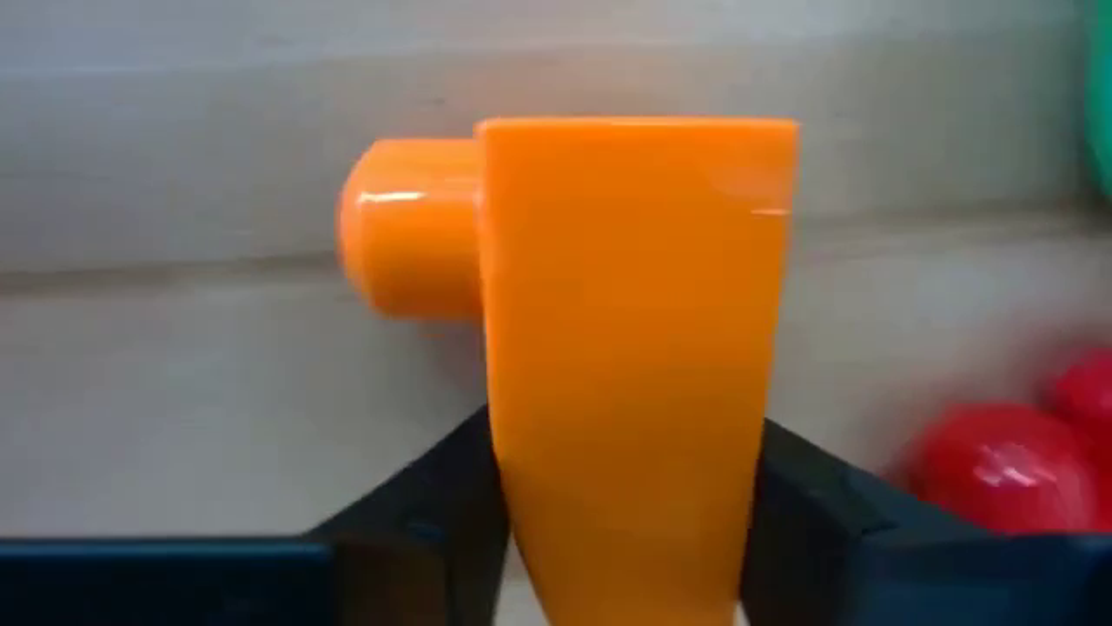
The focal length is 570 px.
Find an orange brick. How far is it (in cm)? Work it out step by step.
Pixel: (635, 331)
Endpoints: (489, 371), (770, 371)
Size in pixels = 770 - 489 = 281 px
Physical size: about 3.7 cm
Distance = focal length * physical size / size in pixels = 570 * 3.7 / 281 = 7.5 cm
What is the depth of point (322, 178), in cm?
9.3
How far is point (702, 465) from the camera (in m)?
0.08
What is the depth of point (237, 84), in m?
0.09
